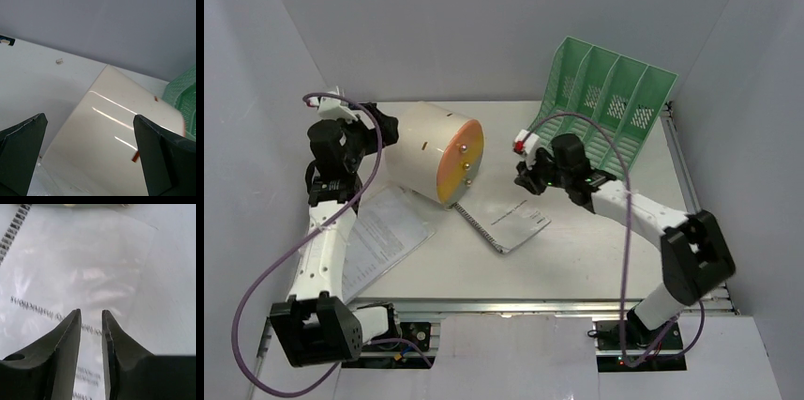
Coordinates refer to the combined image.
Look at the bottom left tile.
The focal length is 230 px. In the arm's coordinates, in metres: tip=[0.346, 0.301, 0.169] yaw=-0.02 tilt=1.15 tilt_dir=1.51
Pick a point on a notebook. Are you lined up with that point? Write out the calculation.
Notebook: at (65, 268)
Spot straight below the gripper: (83, 332)
Gap right in the image ~ -0.026 m
Gap up in the image ~ 0.082 m
Image right, in the arm's axes = (cos(yaw), sin(yaw)) = (cos(-0.02), sin(-0.02)) = (1.000, -0.020)
Image up, in the arm's axes = (-sin(yaw), cos(yaw)) = (0.020, 1.000)
Move = gap right * image right + gap up * image up = -0.026 * (1.000, -0.020) + 0.082 * (0.020, 1.000) = (-0.024, 0.083) m
Goal = tip + move = (0.346, 0.301) + (-0.024, 0.083) = (0.322, 0.384) m
Distance to move = sqrt((-0.024)**2 + 0.083**2) = 0.086 m
Lined up (within 0.02 m)? 0.086 >= 0.02, so no
